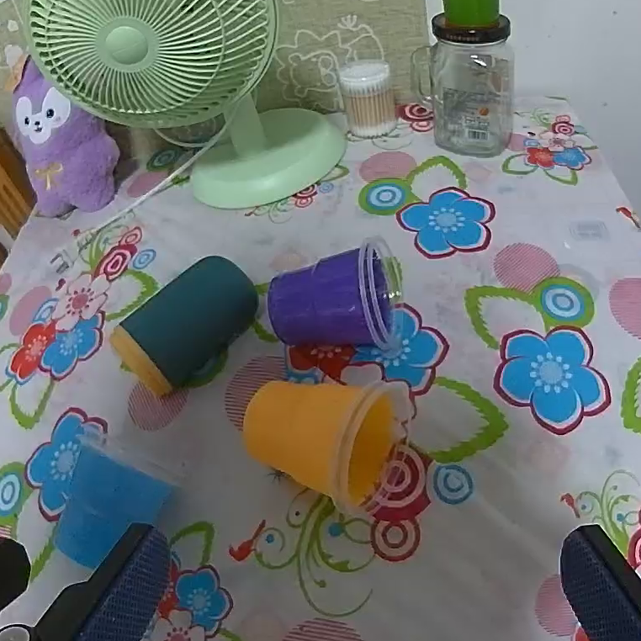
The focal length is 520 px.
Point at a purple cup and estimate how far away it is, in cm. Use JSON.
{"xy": [342, 300], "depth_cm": 33.0}
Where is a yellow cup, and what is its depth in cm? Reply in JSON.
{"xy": [333, 437], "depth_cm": 26.6}
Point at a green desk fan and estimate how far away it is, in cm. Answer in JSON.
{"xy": [150, 3], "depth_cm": 26.9}
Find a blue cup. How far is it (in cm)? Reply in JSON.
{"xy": [113, 494], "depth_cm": 28.3}
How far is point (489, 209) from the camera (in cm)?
44.1
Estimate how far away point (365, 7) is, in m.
0.465
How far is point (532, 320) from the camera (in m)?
0.371
